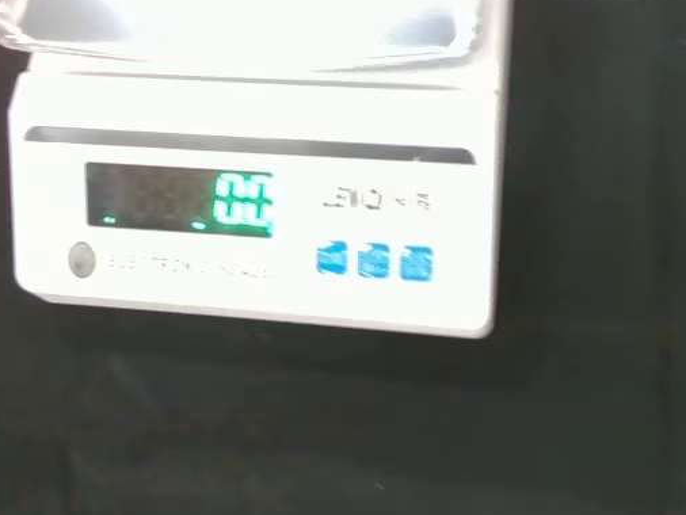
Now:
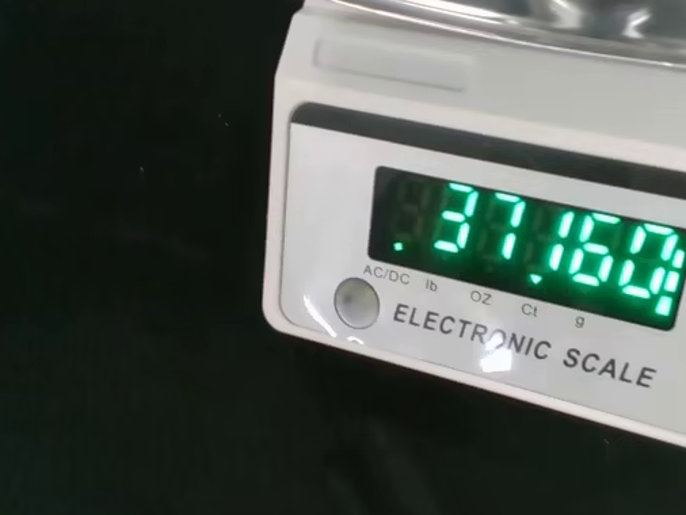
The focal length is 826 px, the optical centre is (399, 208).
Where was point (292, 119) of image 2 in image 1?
[25, 139]
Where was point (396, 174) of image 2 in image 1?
[99, 166]
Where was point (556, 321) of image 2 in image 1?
[208, 246]
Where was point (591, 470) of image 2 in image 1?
[252, 352]
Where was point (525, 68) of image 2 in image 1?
[171, 91]
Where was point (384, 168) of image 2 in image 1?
[90, 163]
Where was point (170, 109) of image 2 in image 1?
out of view
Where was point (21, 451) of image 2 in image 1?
out of view
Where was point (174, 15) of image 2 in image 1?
out of view
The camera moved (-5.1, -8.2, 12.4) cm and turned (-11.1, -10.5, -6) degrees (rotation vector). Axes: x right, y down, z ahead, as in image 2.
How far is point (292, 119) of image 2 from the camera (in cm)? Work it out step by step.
Same point in image 1: (25, 139)
Lens distortion: small
Corrected for the turn = (25, 139) rotated by (11.1, 10.5, 6) degrees = (202, -48)
Shift in y = -48 - 119 = -167 px
Pixels from centre = -48 - 208 = -256 px
Depth = (focal length * move down - pixels from centre * move ahead) / shift = (826 * (-8.2) - (-256) * 12.4) / (-167) = (-6773.2 - (-3174.4)) / (-167) = -3598.8 / (-167) = 21.5 cm
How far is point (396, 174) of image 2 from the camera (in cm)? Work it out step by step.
Same point in image 1: (99, 166)
Lens distortion: small
Corrected for the turn = (99, 166) rotated by (11.1, 10.5, 6) degrees = (269, -16)
Shift in y = -16 - 174 = -190 px
Pixels from centre = -16 - 208 = -224 px
Depth = (focal length * move down - pixels from centre * move ahead) / shift = (826 * (-8.2) - (-224) * 12.4) / (-190) = (-6773.2 - (-2777.6)) / (-190) = -3995.6 / (-190) = 21.0 cm
